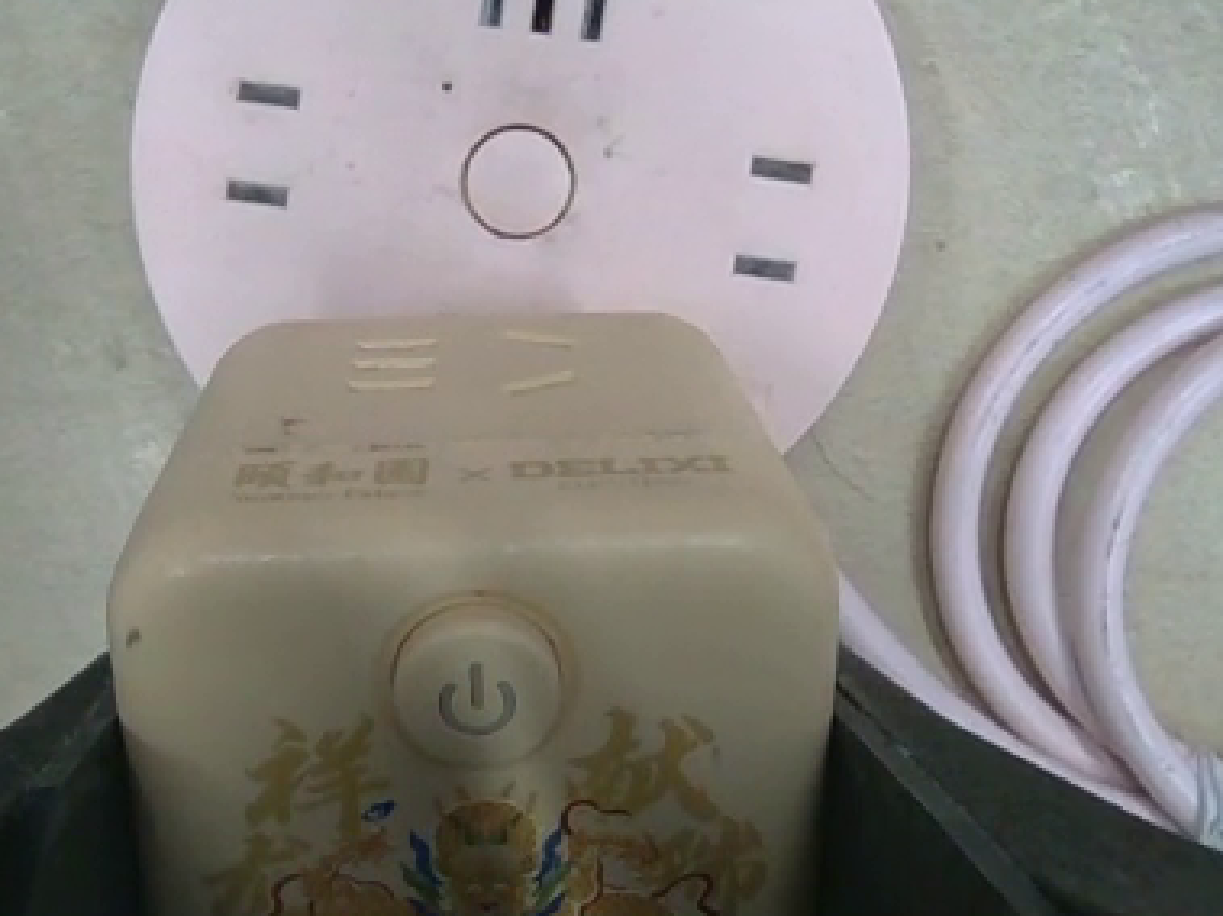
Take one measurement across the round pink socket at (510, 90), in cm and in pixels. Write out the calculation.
Real size: about 9.7 cm
Edges: (149, 49), (908, 137)
Size in pixels = sqrt((908 - 149)^2 + (137 - 49)^2) = 764 px
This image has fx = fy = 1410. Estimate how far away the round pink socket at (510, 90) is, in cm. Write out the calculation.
Distance from the camera = focal length * real size / size in pixels = 1410 * 9.7 / 764 = 17.9 cm
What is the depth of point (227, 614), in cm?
10.6
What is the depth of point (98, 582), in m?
0.221
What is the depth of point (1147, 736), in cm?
21.0
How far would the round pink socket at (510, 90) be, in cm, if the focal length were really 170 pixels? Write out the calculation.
Distance from the camera = focal length * real size / size in pixels = 170 * 9.7 / 764 = 2.2 cm
